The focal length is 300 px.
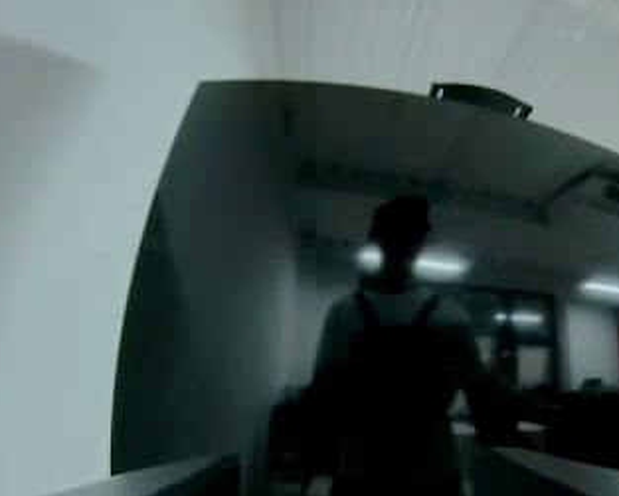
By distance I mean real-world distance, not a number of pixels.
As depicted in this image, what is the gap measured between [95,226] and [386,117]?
511 mm

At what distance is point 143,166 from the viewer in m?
0.588

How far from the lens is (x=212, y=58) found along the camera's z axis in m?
0.829

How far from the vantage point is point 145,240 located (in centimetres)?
39.2

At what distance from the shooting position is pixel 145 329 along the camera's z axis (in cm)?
34.1

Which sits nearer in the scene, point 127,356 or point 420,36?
point 127,356

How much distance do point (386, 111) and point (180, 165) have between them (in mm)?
341

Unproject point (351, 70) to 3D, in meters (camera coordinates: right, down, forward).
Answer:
(0.217, -1.081, 1.719)

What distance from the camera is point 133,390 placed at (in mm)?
309

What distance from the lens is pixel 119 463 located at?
27.1 centimetres

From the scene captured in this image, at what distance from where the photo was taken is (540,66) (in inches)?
53.37

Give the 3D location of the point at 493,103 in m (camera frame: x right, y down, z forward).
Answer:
(0.379, -0.330, 0.557)

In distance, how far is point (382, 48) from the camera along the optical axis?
1.552 metres

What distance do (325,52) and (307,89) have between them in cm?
140.7

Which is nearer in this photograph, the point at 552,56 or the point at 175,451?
the point at 175,451

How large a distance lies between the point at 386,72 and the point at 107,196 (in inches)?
68.08

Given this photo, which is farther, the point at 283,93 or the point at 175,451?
the point at 283,93
